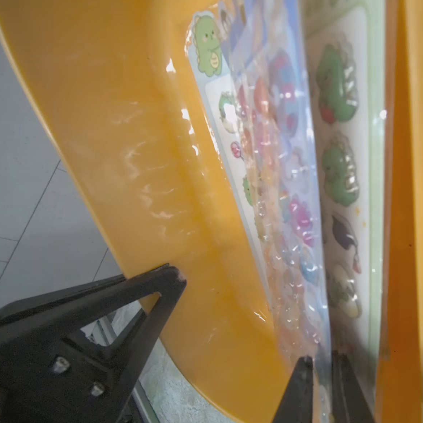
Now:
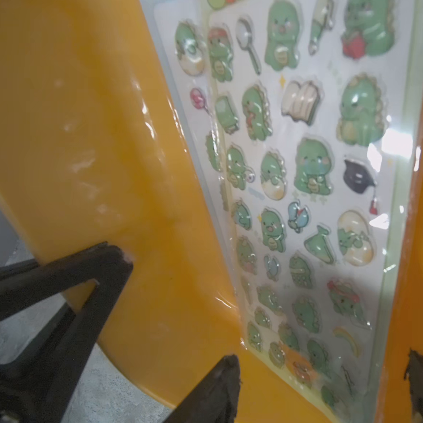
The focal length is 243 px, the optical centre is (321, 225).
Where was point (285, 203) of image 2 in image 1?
moved
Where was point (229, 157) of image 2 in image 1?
moved
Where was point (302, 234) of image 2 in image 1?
moved
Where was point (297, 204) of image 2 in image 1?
moved
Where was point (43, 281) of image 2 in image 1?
moved
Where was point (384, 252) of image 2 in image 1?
moved
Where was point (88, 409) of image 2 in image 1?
[167, 384]
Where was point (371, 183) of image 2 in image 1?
moved
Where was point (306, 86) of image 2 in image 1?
moved
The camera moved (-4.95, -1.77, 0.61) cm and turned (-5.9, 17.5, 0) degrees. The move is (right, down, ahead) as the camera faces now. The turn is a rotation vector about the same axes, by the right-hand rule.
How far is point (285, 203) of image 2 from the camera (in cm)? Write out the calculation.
In image 1: it moved, so can't triangulate
Estimated depth: about 10.6 cm
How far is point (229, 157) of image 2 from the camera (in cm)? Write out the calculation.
In image 1: it moved, so can't triangulate
Estimated depth: about 11.8 cm
